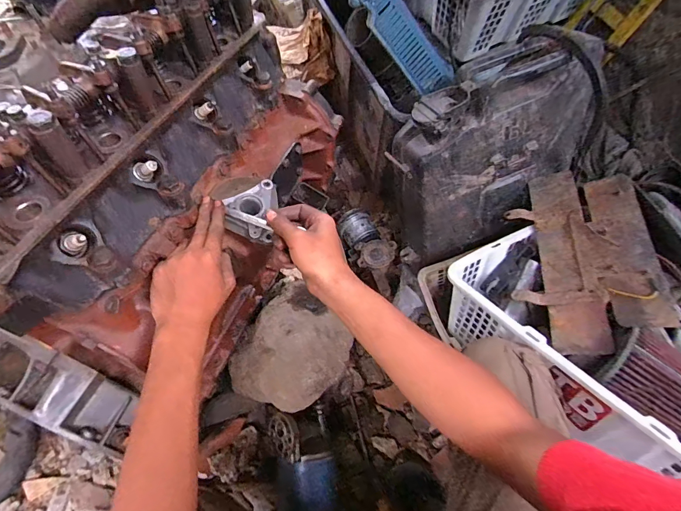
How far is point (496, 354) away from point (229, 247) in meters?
0.384

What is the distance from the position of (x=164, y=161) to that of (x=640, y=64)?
3.028 feet

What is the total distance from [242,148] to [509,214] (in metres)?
0.470

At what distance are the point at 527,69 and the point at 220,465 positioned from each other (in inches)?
33.73

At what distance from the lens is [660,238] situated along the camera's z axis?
0.568m

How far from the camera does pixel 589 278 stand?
1.876 feet

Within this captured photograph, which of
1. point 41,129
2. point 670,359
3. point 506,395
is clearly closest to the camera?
point 41,129

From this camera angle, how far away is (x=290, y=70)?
941mm

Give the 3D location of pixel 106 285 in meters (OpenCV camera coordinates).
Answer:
(-0.243, 0.031, 0.383)

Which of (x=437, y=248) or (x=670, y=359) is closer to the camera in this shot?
(x=670, y=359)

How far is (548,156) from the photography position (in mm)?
688

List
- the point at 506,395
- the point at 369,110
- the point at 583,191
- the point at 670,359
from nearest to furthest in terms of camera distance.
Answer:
1. the point at 506,395
2. the point at 670,359
3. the point at 583,191
4. the point at 369,110

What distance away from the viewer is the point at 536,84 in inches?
23.04

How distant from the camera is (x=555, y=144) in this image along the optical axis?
673 millimetres

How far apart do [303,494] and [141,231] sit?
0.511 meters

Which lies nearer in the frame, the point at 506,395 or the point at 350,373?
the point at 506,395

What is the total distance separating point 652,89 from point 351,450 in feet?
3.117

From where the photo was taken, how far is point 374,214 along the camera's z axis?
996 millimetres

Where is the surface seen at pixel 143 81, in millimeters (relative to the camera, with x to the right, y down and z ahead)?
(-209, -184, 385)

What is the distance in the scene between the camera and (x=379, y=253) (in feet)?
2.780

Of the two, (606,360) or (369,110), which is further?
(369,110)

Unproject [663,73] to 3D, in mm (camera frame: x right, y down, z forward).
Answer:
(632, -357, 743)

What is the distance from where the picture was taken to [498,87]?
1.802ft
